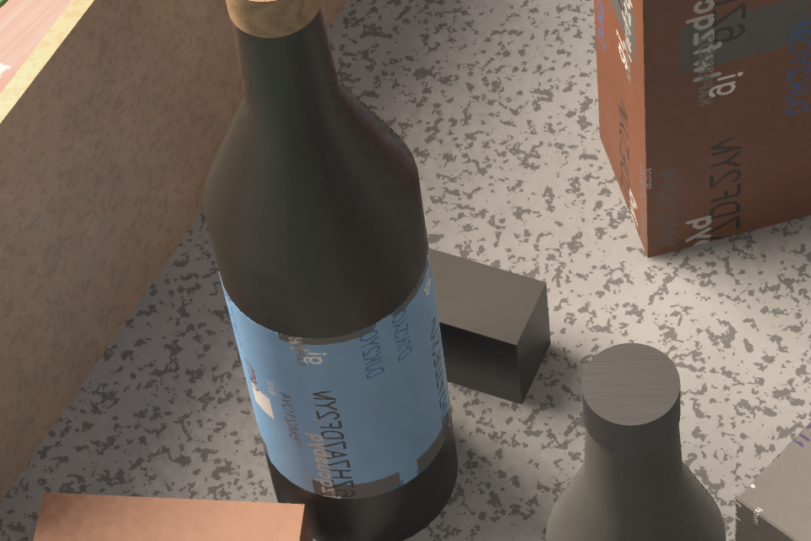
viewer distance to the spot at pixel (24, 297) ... 1.00 m
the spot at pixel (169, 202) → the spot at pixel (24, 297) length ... 0.11 m
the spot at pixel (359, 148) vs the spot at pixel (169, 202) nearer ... the spot at pixel (359, 148)
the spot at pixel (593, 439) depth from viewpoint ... 0.78 m
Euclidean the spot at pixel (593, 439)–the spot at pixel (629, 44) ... 0.26 m
